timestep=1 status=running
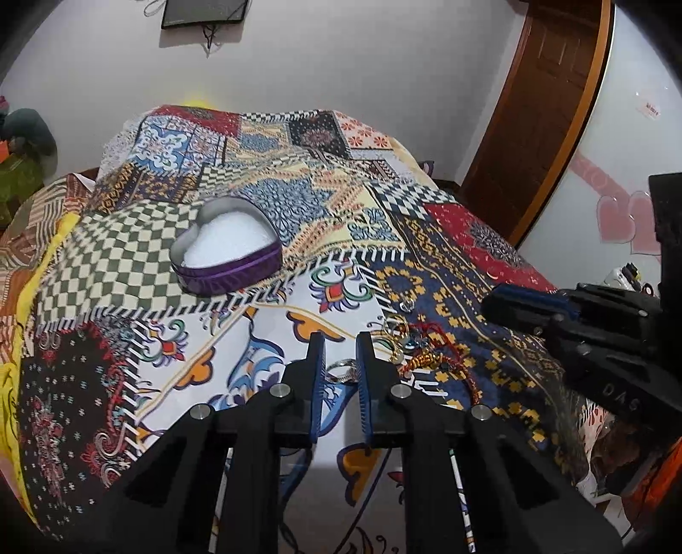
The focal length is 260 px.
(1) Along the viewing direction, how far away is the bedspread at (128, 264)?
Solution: Looks like 19.6 centimeters.
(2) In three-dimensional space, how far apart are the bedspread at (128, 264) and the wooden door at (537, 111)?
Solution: approx 218.9 centimeters
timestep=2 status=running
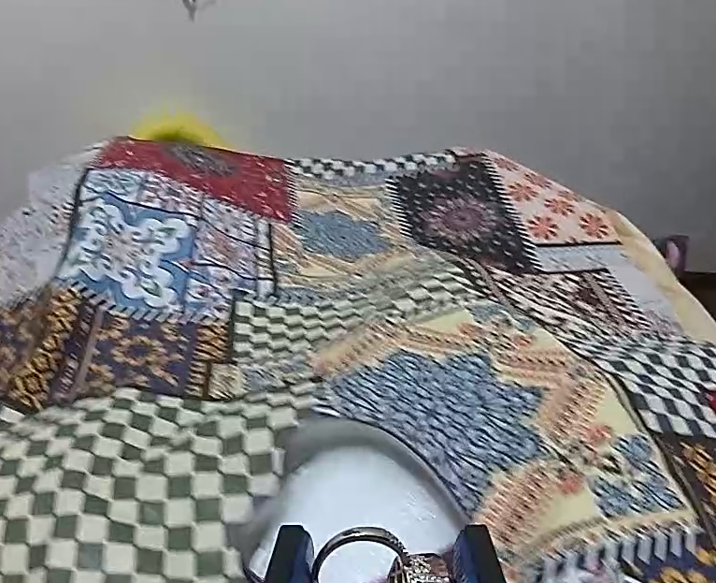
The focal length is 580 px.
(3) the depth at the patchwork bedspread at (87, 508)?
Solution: 24.8 centimeters or so.
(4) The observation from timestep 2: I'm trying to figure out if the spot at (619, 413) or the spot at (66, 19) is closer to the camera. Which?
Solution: The spot at (619, 413), it seems.
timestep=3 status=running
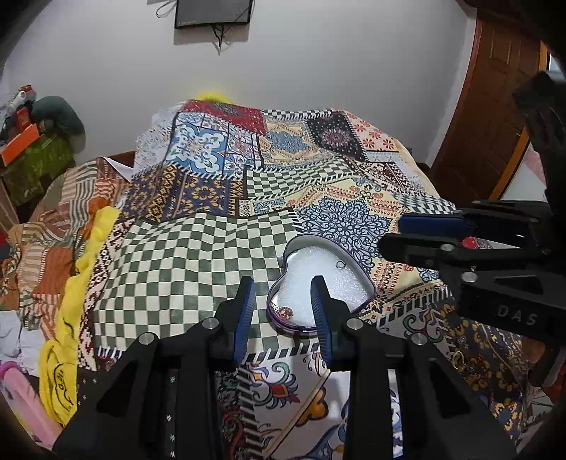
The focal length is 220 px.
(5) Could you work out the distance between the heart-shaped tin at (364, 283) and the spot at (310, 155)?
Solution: It comes to 38.6 centimeters.
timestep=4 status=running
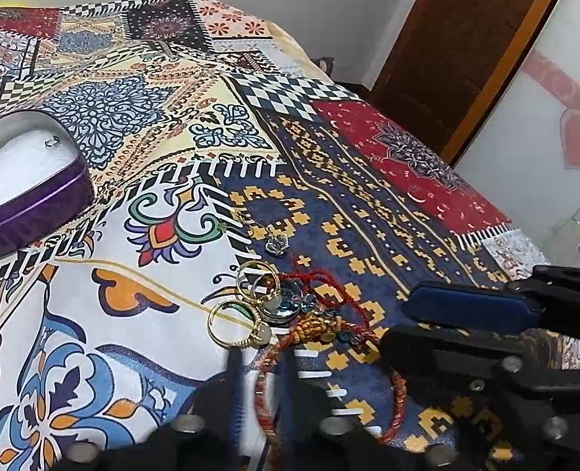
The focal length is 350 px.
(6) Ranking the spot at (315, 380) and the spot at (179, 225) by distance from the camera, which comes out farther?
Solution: It would be the spot at (179, 225).
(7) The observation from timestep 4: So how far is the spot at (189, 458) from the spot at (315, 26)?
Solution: Close to 196.6 centimeters.
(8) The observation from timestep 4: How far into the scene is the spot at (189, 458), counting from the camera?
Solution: About 6.4 centimeters from the camera.
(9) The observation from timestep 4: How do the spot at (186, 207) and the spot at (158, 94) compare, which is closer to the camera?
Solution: The spot at (186, 207), by the look of it.
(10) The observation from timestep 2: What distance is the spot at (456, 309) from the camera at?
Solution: Somewhere near 43.1 centimeters.
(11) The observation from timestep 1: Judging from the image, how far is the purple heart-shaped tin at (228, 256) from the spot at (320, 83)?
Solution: About 139.8 centimeters apart.
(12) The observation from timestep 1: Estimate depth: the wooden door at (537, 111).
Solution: 117.9 centimeters, roughly.
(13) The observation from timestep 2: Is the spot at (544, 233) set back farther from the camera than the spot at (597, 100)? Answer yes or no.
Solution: no
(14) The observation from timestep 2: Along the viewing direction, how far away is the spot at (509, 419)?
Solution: Roughly 31.9 centimeters.
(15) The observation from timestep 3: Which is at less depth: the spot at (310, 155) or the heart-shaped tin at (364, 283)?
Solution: That's the heart-shaped tin at (364, 283).
